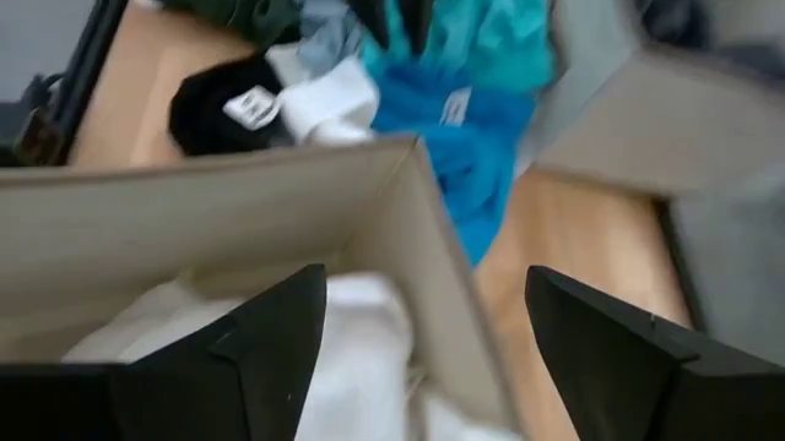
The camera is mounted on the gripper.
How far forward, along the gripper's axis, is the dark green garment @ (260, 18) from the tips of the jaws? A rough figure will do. About 15 inches.
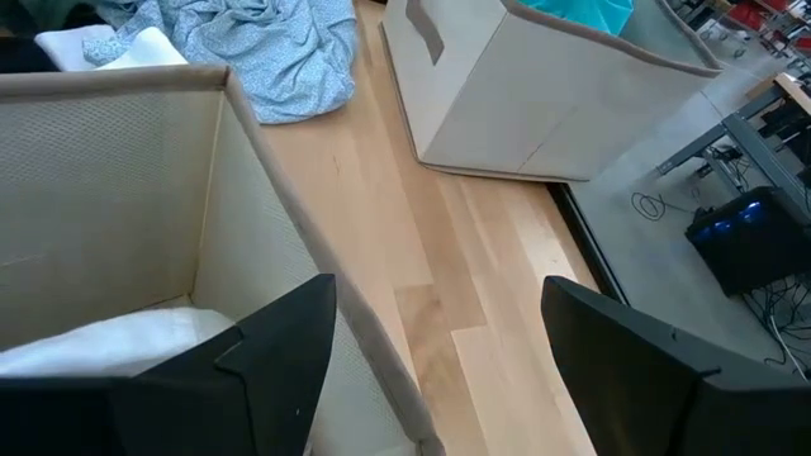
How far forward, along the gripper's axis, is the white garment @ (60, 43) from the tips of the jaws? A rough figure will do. About 9 inches.
